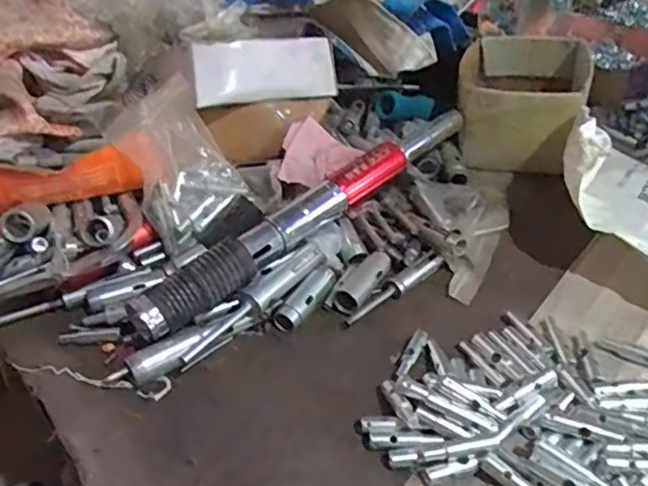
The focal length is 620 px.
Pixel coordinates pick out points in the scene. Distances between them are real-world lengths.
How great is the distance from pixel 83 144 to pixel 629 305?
19.89 inches

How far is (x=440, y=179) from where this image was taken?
0.687 m

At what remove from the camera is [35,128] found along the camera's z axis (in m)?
0.520

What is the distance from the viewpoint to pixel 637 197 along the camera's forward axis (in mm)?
585

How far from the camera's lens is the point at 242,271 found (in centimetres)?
51.7

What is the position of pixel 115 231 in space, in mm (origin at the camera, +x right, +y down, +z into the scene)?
(-173, -10, 511)

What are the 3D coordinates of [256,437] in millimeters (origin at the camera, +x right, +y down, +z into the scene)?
(-48, 139, 442)

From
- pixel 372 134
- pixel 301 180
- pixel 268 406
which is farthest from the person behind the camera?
pixel 372 134

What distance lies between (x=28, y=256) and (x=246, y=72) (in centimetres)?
26.6

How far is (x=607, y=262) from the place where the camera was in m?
0.563

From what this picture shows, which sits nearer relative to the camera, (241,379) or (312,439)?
(312,439)

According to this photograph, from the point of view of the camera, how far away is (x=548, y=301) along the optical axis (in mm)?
536

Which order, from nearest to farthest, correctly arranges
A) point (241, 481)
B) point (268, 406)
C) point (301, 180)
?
point (241, 481), point (268, 406), point (301, 180)

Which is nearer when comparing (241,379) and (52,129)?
(241,379)

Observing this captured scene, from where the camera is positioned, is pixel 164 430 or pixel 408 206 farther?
pixel 408 206

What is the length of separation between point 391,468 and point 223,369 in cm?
16.0

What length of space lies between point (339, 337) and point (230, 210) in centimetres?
17.2

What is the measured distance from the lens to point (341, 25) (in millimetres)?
708

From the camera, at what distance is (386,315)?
20.65 inches

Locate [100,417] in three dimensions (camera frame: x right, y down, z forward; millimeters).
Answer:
(-164, 128, 453)

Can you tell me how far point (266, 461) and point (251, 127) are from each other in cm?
33.6

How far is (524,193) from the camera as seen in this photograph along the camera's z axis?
2.151ft

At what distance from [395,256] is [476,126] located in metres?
0.200
